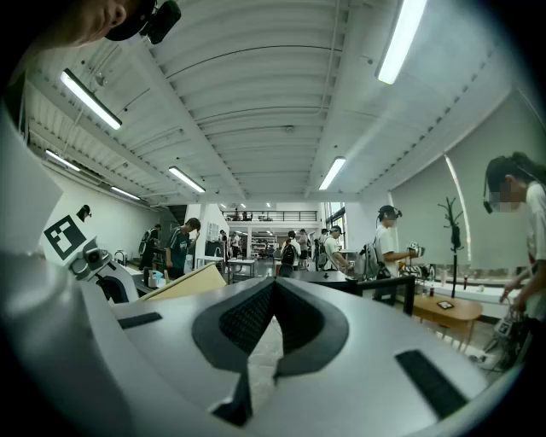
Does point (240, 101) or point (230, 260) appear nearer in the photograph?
point (240, 101)

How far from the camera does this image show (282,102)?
1247 mm

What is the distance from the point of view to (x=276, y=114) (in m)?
1.417

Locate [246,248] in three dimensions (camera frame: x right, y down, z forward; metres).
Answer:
(-1.146, 1.310, 4.740)

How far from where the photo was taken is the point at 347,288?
0.600m

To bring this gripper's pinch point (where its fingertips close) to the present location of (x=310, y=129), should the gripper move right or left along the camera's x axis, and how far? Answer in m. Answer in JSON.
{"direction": "right", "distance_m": 0.495}

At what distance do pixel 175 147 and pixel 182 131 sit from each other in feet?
1.651

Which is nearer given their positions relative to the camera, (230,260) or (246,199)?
(230,260)

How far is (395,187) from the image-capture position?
2343mm

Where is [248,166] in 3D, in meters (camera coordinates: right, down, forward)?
(-0.586, -1.010, 2.614)

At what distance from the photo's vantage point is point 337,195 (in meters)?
3.809

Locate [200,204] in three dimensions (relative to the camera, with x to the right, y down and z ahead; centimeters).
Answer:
(-279.5, -36.5, 432.2)

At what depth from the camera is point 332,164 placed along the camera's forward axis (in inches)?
76.55

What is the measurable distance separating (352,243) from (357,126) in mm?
3795

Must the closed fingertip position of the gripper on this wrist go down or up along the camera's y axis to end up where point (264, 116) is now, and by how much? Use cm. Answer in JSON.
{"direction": "up", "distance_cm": 133.2}

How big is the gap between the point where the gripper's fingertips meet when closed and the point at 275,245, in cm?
475.5

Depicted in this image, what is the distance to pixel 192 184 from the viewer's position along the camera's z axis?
2583 millimetres

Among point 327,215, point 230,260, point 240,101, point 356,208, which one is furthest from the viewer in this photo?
point 327,215

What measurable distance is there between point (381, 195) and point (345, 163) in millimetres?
1460

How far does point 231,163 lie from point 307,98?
1848 millimetres

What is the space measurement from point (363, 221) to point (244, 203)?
3782 mm

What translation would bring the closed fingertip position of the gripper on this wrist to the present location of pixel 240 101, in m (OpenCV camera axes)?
(-0.423, -1.390, 1.110)

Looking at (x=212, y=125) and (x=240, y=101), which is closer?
(x=240, y=101)

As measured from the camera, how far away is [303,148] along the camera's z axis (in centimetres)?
203.4

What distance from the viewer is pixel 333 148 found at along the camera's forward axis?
1.980m

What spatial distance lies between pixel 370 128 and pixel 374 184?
2078 millimetres

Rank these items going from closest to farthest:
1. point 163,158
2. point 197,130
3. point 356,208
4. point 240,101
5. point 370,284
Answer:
point 370,284, point 240,101, point 197,130, point 163,158, point 356,208
